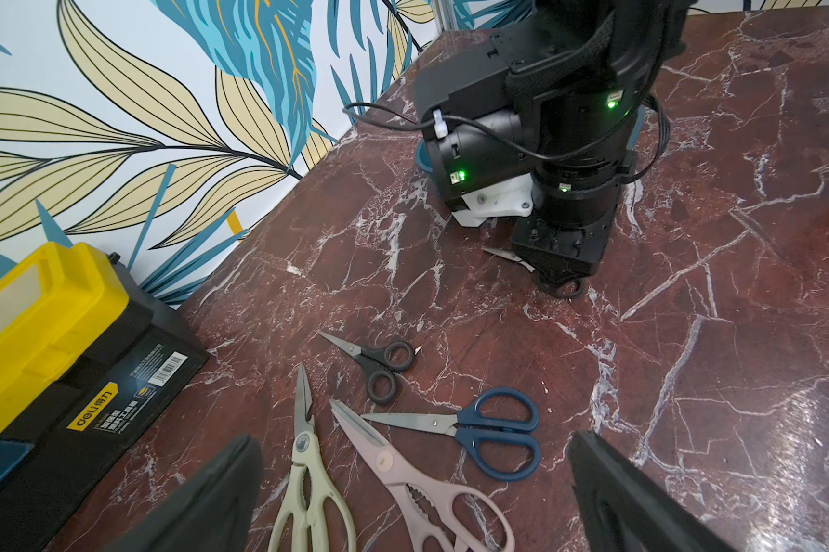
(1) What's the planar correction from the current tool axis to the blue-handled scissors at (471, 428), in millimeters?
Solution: right by 50 millimeters; down by 167 millimeters
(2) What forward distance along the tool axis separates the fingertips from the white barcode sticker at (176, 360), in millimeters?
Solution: around 249 millimeters
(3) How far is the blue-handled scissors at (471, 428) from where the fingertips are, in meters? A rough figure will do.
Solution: around 0.22 meters
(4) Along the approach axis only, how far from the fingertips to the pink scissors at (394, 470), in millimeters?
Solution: around 114 millimeters
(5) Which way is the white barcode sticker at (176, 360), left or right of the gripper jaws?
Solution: left
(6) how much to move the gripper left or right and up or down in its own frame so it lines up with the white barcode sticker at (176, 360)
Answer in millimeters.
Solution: left by 301 millimeters; down by 201 millimeters
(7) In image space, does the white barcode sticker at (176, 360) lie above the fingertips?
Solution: yes
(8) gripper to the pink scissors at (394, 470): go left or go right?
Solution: left
